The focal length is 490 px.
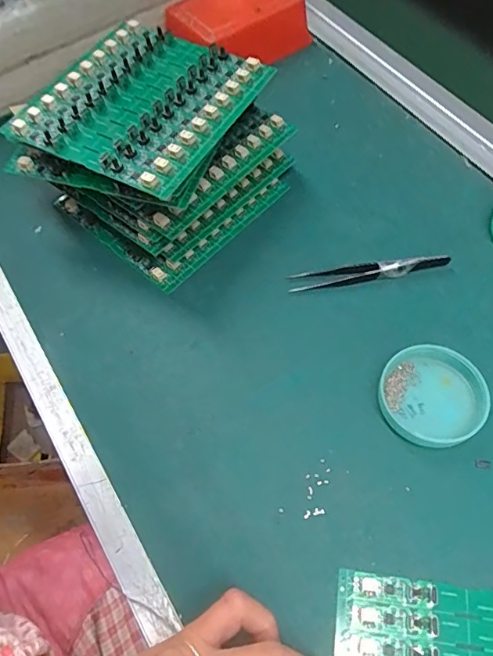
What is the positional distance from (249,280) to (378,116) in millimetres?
217

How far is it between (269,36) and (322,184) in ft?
0.608

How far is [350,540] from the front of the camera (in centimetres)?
27.2

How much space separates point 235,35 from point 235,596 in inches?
18.46

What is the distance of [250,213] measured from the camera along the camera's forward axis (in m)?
0.398

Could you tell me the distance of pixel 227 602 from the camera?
23.5 centimetres

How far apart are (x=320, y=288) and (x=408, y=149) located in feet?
0.561

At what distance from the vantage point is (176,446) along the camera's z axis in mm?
306

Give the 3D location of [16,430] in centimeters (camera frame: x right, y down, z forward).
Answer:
(-50.8, 22.7, 108.3)

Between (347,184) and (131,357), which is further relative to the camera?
(347,184)

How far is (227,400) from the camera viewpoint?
322mm

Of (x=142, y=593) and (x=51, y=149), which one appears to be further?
(x=51, y=149)

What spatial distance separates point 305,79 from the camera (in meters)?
0.486

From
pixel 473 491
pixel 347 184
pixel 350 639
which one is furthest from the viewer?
pixel 347 184

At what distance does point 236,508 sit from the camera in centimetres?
28.3

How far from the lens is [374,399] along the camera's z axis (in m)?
0.308

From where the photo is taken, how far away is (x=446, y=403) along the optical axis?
0.310 metres

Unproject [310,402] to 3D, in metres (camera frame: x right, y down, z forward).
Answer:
(0.042, 0.049, 0.317)

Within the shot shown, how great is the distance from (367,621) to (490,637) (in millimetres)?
63

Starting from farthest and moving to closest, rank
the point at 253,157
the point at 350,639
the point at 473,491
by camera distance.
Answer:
the point at 253,157 > the point at 473,491 > the point at 350,639

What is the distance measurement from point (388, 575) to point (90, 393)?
21.3cm

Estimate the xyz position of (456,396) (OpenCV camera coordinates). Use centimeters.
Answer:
(13.5, 4.4, 31.1)
